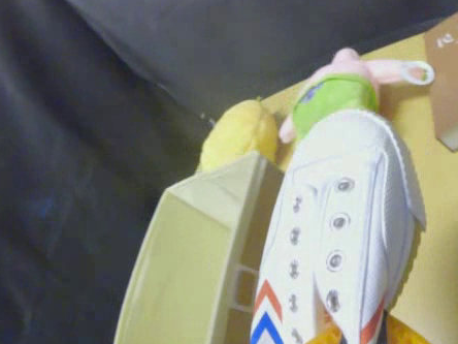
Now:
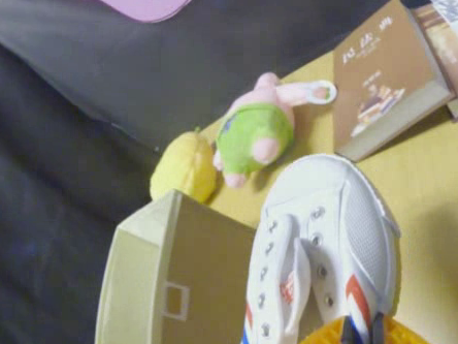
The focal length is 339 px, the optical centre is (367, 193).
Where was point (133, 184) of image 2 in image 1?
[176, 149]
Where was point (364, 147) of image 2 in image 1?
out of view
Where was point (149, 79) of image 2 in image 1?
[209, 42]
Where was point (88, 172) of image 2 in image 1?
[127, 131]
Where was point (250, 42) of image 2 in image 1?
[327, 16]
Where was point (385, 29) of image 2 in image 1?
out of view
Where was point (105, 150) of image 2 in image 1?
[149, 111]
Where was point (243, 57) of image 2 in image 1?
[318, 30]
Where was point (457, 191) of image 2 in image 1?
out of view
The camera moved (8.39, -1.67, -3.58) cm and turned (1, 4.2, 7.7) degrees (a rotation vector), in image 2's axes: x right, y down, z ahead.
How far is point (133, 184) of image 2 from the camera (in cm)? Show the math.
Match in image 1: (176, 149)
Lens distortion: too large to triangulate
Estimated depth ≈ 90.4 cm
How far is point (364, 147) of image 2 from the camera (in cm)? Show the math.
Match in image 1: out of view, so can't triangulate
Estimated depth ≈ 42.7 cm
